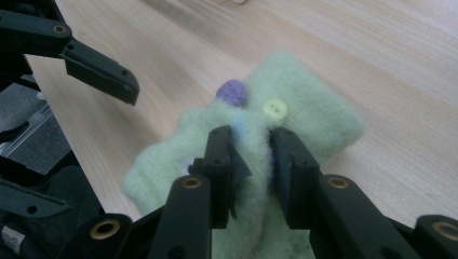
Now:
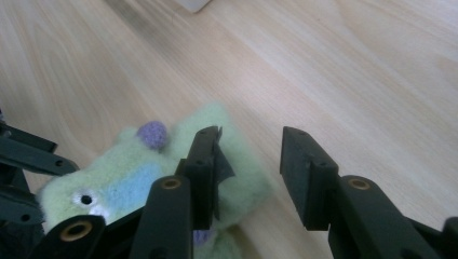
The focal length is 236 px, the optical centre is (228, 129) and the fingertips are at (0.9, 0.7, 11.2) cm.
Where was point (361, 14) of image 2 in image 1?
out of view
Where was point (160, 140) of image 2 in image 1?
[241, 96]
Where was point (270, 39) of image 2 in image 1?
[322, 18]
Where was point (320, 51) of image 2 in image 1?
[375, 23]
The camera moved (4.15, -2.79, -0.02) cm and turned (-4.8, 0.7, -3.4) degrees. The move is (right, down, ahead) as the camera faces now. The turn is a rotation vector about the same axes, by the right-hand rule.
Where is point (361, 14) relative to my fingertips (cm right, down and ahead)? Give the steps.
Same point in image 1: out of view, so can't triangulate
Depth: about 15.3 cm
Right of the camera = (x - centre x) * depth / focal length = (361 - 228) * 15.3 / 236 = 8.6 cm
Down from the camera = (y - centre y) * depth / focal length = (14 - 129) * 15.3 / 236 = -7.5 cm
From the fingertips = (right, down, depth) - fingertips = (8.6, -7.5, 15.3) - (0.9, 0.7, 11.2) = (7.7, -8.2, 4.1) cm
Between the fingers? no
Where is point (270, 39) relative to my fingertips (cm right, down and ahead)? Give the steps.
Same point in image 1: (322, 18)
Lens distortion: small
With the camera's turn undone = (322, 18) rotated by (4.8, -0.7, 3.4) degrees = (330, 0)
Parallax in x = 330 - 270 = 60 px
Pixels from centre = 330 - 228 = 102 px
Depth = (focal length * move right - pixels from centre * move ahead) / parallax = (236 * 4.15 - 102 * (-0.02)) / 60 = (979.4 - (-2.04)) / 60 = 981.44 / 60 = 16.4 cm
Right of the camera = (x - centre x) * depth / focal length = (270 - 228) * 16.4 / 236 = 2.9 cm
Down from the camera = (y - centre y) * depth / focal length = (39 - 129) * 16.4 / 236 = -6.3 cm
From the fingertips = (right, down, depth) - fingertips = (2.9, -6.3, 16.4) - (0.9, 0.7, 11.2) = (2.0, -7.0, 5.2) cm
Between the fingers? no
